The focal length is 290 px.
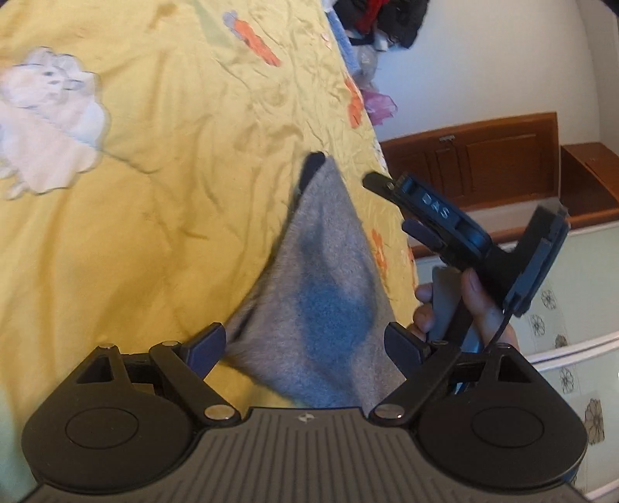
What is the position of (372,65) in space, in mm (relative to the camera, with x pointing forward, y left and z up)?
(1528, -439, 1232)

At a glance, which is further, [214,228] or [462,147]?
[462,147]

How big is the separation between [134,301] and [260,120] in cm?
18.0

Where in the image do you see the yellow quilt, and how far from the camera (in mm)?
(155,232), 129 mm

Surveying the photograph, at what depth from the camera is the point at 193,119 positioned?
6.17 inches

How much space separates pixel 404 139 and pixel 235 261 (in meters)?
2.419

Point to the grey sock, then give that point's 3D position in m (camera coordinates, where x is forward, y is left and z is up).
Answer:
(325, 310), at (0.262, -0.020, -0.045)

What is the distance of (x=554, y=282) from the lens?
1091 millimetres

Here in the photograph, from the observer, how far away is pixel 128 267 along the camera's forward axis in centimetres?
11.3

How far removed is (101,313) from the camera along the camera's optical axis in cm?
9.8

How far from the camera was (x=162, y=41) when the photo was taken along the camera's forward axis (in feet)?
0.430

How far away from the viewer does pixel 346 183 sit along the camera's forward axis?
1.379 ft

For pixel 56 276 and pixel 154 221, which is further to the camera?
pixel 154 221

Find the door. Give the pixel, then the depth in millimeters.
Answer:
(476, 155), 2092 millimeters

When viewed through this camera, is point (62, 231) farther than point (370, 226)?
No

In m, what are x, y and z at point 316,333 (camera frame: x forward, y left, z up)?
(0.244, -0.011, -0.062)

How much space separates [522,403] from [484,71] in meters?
2.565

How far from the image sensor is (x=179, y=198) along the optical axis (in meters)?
0.145

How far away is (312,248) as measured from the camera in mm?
257

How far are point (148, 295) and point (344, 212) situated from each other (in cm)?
26.6
